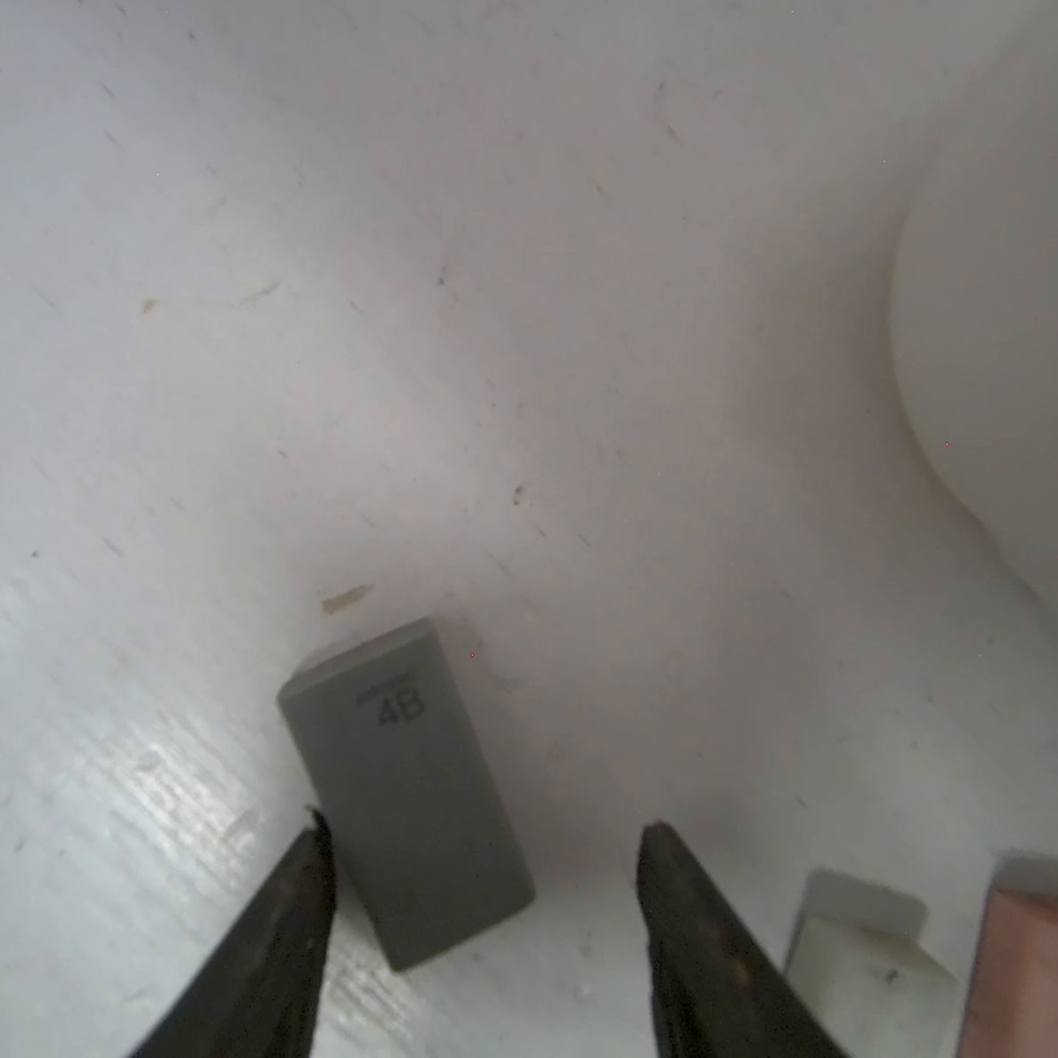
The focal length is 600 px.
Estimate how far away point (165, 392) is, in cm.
9.0
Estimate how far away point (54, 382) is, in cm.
8.7
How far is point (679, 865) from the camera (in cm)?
8.3
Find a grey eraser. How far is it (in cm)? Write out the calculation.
Location: (426, 846)
Opposite edges: (351, 650), (462, 940)
Apparent span = sqrt((462 - 351)**2 + (940 - 650)**2) = 311 px
Real span ~ 4.5 cm
Distance = focal length * real span / apparent span = 600 * 4.5 / 311 = 8.7 cm
